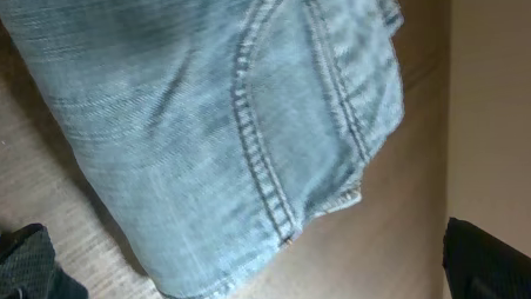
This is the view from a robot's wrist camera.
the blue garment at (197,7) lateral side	left
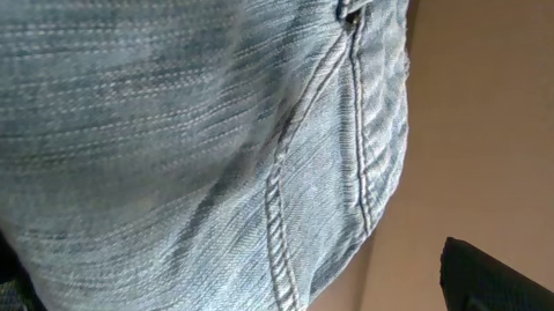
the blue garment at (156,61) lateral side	left
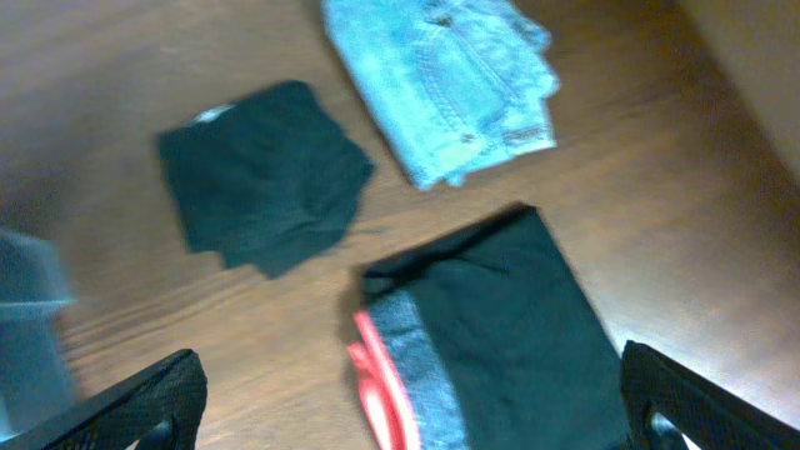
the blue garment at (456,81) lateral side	right
